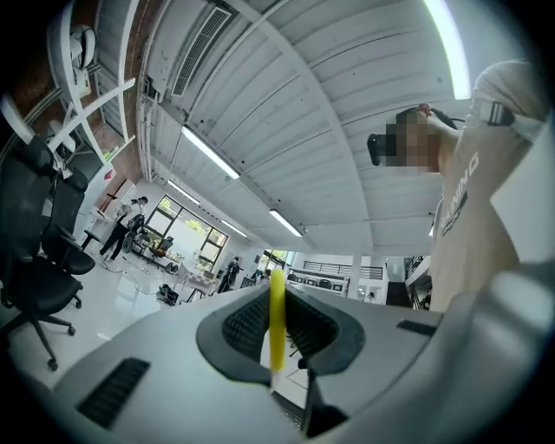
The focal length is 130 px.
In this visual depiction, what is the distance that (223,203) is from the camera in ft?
13.288

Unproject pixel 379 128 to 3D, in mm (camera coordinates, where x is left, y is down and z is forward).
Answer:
(-1212, -1094, 1110)

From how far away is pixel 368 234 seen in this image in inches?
105.02

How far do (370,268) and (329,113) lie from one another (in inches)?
350.57

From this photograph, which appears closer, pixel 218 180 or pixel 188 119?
pixel 188 119

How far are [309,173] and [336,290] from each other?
2.946 metres

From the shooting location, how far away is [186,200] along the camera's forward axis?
198.96 inches

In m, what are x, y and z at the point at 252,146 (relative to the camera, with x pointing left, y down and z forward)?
(0.394, -1.243, 1.994)

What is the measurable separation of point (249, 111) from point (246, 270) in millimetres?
6399

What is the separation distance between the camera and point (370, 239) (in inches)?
109.72

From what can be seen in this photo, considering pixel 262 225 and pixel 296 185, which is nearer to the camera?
pixel 296 185

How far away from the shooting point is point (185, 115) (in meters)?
1.282

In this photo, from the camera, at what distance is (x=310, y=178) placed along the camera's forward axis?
7.194 feet

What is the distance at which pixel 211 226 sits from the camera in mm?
5796

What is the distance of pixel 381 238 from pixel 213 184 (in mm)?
4668

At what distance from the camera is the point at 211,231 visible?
5.788 meters

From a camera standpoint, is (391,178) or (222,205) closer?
(391,178)
